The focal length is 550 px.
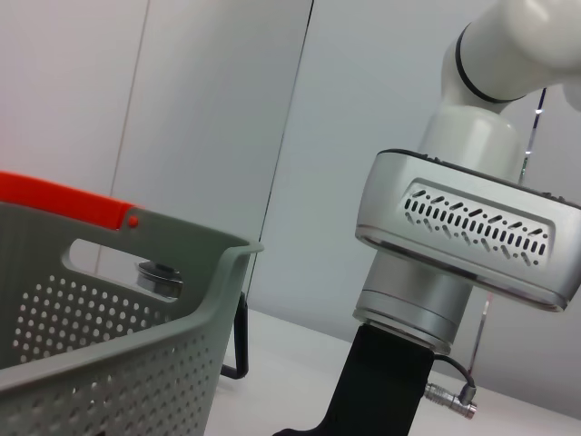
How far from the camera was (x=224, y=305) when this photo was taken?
32.4 cm

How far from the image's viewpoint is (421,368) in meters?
0.348

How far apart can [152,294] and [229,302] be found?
112 mm

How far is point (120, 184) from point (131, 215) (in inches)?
8.30

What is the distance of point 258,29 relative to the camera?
32.17 inches

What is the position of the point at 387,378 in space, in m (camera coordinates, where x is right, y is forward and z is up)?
(0.064, 0.349, -0.098)

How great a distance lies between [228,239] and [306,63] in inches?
24.48

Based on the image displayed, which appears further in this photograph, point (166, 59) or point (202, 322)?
point (166, 59)

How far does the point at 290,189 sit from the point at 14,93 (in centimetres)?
53.1

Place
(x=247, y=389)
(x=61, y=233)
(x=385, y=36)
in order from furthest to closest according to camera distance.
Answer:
(x=385, y=36), (x=247, y=389), (x=61, y=233)

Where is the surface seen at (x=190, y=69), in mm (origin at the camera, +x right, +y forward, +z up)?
(-118, 695, 190)

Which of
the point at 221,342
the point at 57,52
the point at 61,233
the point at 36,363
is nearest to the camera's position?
the point at 36,363

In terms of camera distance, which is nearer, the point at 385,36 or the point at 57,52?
the point at 57,52

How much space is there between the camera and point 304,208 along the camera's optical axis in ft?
3.093

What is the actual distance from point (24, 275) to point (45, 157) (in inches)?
5.10

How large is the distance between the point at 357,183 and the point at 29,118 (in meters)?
0.546

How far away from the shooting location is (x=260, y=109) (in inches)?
34.44

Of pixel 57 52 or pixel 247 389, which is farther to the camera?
pixel 247 389

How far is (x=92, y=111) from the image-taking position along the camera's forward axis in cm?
56.4

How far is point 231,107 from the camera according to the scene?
798 millimetres

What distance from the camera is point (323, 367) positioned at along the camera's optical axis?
73.0 cm

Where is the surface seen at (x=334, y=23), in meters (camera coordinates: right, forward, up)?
(0.083, 0.926, 0.330)

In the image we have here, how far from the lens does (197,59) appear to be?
2.308 feet
